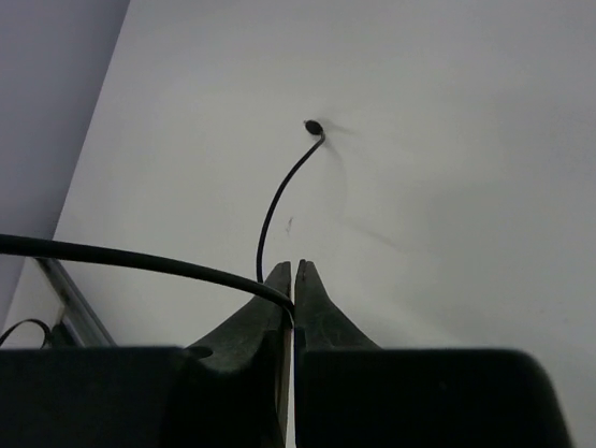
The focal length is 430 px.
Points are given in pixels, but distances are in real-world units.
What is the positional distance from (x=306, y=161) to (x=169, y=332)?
0.19 meters

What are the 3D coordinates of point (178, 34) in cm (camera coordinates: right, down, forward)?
(-12.6, -19.9, 44.6)

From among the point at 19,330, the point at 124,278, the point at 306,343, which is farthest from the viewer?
the point at 19,330

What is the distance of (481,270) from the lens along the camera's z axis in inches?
7.60

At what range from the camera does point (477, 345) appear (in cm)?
18.9

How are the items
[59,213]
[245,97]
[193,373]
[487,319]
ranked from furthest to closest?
1. [59,213]
2. [245,97]
3. [487,319]
4. [193,373]

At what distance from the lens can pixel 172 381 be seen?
0.03m

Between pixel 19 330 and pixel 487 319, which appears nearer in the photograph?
pixel 487 319

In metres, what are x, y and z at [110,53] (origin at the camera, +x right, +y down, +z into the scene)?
(-0.277, -0.252, 0.626)

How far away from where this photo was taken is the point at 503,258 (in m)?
0.19

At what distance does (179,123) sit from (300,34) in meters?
0.16

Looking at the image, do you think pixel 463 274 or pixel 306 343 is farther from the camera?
pixel 463 274

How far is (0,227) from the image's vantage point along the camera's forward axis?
0.61 metres

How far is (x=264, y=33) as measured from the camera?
1.120 ft

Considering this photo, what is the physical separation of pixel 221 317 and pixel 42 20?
1.657ft

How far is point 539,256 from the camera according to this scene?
177mm

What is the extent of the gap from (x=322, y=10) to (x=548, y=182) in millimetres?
201

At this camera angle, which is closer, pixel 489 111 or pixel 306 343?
pixel 306 343

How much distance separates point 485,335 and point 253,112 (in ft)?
0.77

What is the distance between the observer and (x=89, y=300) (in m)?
0.48

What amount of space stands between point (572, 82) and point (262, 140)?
20.3 centimetres

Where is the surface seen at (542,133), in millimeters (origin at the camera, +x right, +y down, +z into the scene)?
(110, -40, 185)

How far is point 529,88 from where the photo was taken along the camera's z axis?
191mm
